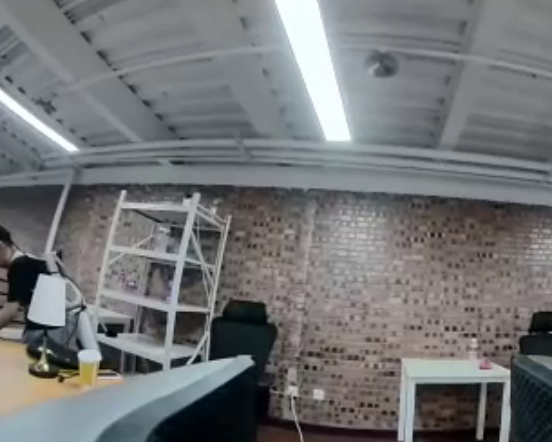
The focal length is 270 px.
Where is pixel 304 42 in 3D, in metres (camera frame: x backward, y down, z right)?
(-1.189, -0.842, 0.083)

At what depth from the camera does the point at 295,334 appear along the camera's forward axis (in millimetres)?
2403

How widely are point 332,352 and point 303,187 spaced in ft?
5.33

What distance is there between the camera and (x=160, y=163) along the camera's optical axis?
3.64 m

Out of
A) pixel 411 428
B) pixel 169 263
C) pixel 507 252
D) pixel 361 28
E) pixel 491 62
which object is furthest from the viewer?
pixel 169 263

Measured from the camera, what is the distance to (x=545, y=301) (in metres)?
1.61

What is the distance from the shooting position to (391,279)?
2250mm

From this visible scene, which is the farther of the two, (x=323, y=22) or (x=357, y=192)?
(x=357, y=192)

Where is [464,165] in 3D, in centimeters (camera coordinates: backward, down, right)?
(-197.1, -52.3, 160.8)

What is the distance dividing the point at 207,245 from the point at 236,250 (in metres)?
0.34

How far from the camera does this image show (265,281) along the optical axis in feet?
8.75

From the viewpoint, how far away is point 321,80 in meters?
1.40

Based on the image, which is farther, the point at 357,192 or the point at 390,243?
the point at 357,192

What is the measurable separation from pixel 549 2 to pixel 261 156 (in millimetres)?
2605

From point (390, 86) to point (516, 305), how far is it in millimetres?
2302

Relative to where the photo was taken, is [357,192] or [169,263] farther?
[169,263]

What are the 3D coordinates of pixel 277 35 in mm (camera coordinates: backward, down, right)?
(-1814, -1316, -71)

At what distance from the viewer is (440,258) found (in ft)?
7.03

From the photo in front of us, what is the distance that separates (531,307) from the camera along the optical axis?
1.66 metres

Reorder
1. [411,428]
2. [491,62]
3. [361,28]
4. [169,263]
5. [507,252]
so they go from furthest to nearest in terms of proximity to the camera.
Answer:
[169,263], [507,252], [361,28], [411,428], [491,62]

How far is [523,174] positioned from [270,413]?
3248 mm

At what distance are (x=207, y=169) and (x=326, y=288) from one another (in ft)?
6.44

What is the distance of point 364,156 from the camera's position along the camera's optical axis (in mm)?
2326
